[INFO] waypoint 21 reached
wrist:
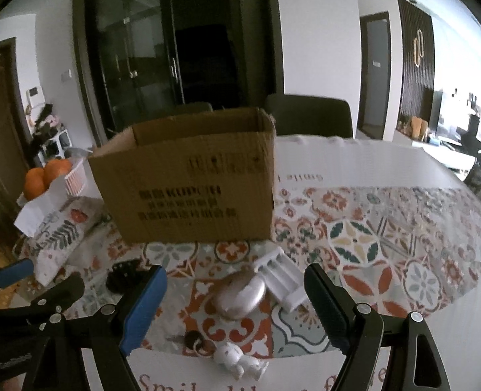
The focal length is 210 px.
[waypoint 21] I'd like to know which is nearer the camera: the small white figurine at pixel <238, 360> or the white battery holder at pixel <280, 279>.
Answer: the small white figurine
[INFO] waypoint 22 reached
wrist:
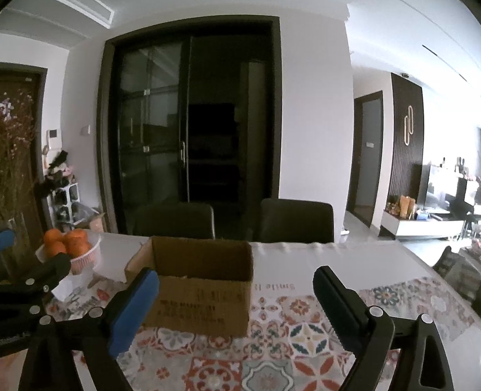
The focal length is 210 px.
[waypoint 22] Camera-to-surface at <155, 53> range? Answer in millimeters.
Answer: ~1372mm
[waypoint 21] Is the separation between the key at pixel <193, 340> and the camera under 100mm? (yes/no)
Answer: no
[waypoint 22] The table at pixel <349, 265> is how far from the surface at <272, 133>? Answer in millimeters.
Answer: ~1161mm
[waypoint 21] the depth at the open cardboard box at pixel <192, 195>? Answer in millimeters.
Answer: ~233mm
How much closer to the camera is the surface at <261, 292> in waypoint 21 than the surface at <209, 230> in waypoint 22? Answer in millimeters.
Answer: 605mm
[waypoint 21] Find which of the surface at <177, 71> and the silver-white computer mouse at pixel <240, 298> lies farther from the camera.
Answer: the surface at <177, 71>
